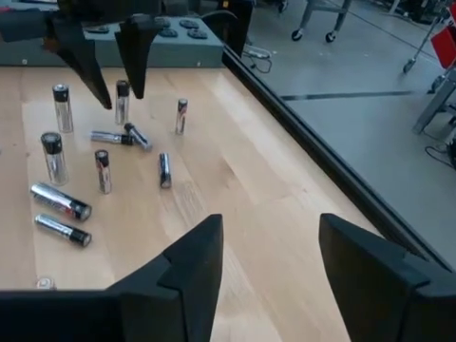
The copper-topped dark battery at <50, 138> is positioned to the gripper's left.
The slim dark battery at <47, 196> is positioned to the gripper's left.
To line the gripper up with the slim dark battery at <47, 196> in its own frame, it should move 166 mm left and 49 mm down.
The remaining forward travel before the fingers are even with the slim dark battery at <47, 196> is 129 mm.
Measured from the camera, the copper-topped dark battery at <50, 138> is 242 mm away.
